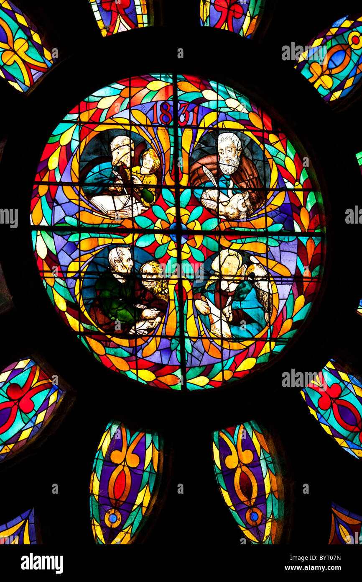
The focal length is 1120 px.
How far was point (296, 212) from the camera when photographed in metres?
10.8

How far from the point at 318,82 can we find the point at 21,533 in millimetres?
5178

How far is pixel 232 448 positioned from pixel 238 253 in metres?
1.82

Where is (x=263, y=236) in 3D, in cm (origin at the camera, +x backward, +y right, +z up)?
(-1060, 78, 52)

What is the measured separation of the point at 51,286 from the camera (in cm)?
1017

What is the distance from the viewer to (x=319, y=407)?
10.5 meters

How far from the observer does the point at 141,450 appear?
1005 centimetres

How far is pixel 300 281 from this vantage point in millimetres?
10594

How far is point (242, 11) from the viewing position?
11.1 metres

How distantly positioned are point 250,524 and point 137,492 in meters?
1.05

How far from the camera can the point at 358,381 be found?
10.6 meters

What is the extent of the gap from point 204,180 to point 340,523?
11.2 ft

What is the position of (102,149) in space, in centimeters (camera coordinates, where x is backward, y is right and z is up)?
(-1057, -74, 134)

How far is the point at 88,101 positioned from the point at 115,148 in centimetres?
52

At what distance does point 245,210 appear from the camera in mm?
10664

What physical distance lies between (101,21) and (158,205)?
6.18 feet

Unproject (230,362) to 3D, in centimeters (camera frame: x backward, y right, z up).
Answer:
(-1030, 46, -66)

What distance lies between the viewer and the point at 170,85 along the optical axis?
35.6 feet
